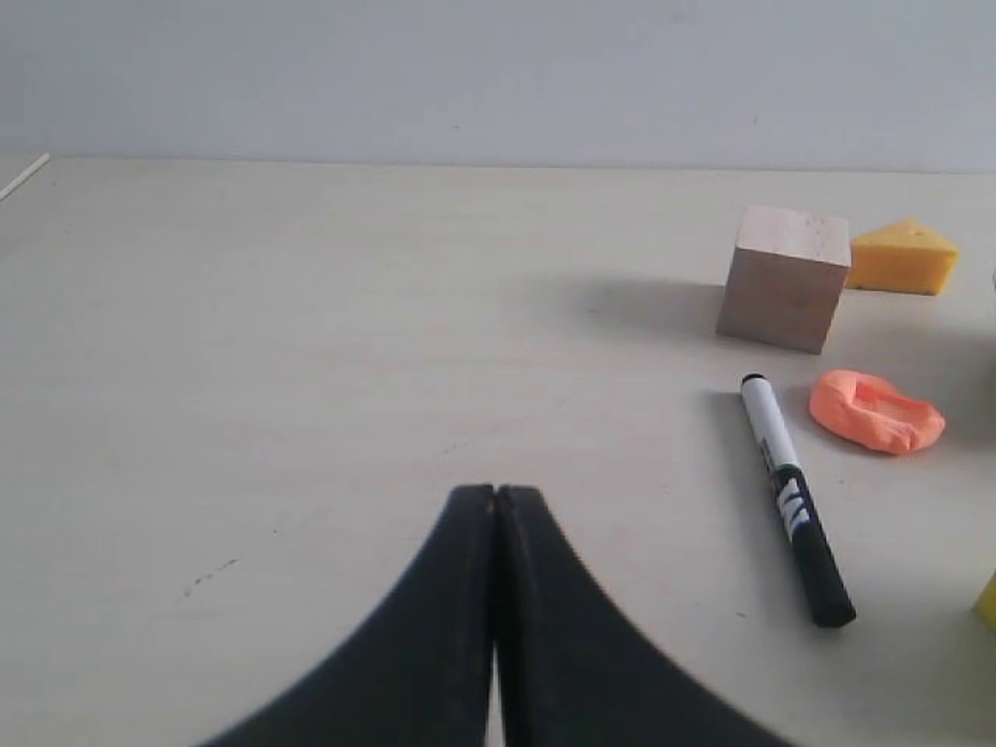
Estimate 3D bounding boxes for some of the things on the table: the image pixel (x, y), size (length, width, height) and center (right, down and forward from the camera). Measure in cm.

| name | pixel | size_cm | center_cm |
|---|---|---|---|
| black and white marker | [830, 606] | [13.9, 1.5, 1.6] | [13.2, 5.3, 35.7] |

